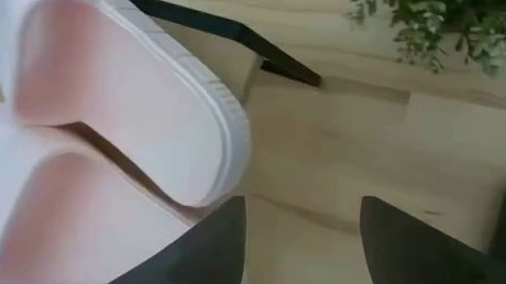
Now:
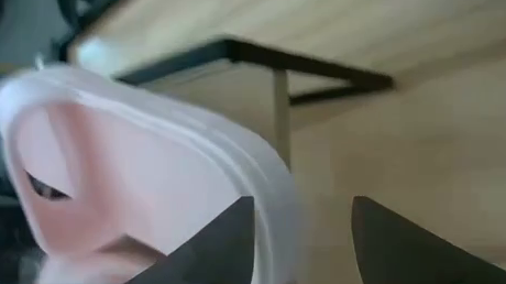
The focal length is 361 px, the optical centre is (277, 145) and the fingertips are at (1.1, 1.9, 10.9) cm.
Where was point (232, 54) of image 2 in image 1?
[240, 36]
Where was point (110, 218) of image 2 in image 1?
[71, 105]
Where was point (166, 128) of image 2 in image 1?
[173, 66]
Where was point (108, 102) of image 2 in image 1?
[126, 22]
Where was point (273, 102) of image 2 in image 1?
[246, 77]
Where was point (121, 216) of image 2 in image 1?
[82, 107]
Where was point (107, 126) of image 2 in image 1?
[112, 38]
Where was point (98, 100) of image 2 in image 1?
[118, 16]
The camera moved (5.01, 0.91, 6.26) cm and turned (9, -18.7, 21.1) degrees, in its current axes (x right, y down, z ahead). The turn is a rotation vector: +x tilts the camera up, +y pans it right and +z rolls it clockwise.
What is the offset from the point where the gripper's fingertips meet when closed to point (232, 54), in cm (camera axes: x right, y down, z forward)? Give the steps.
In image 1: (240, 36)
Lens distortion: small
Without the rotation = (240, 36) rotated by (-9, 18.7, -21.1) degrees = (330, 93)
Disparity in x = 330 - 232 = 98 px
Pixels from centre = 330 - 277 = 53 px
Depth = (focal length * move right - pixels from centre * move ahead) / disparity = (361 * 5.01 - 53 * 6.26) / 98 = (1808.61 - 331.78) / 98 = 1476.83 / 98 = 15.1 cm
Right of the camera = (x - centre x) * depth / focal length = (232 - 277) * 15.1 / 361 = -1.9 cm
Down from the camera = (y - centre y) * depth / focal length = (54 - 145) * 15.1 / 361 = -3.8 cm
Offset = (right, down, depth) - fingertips = (-1.9, -3.8, 15.1) - (1.1, 1.9, 10.9) = (-3.0, -5.7, 4.2) cm
Between the fingers? no
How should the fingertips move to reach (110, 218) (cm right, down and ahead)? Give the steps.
In image 1: (71, 105)
Lens distortion: small
Without the rotation = (71, 105) rotated by (-9, 18.7, -21.1) degrees = (213, 211)
Disparity in x = 213 - 110 = 103 px
Pixels from centre = 213 - 277 = -64 px
Depth = (focal length * move right - pixels from centre * move ahead) / disparity = (361 * 5.01 - (-64) * 6.26) / 103 = (1808.61 - (-400.64)) / 103 = 2209.25 / 103 = 21.4 cm
Right of the camera = (x - centre x) * depth / focal length = (110 - 277) * 21.4 / 361 = -9.9 cm
Down from the camera = (y - centre y) * depth / focal length = (218 - 145) * 21.4 / 361 = 4.3 cm
Offset = (right, down, depth) - fingertips = (-9.9, 4.3, 21.4) - (1.1, 1.9, 10.9) = (-11.0, 2.4, 10.5) cm
Between the fingers? no
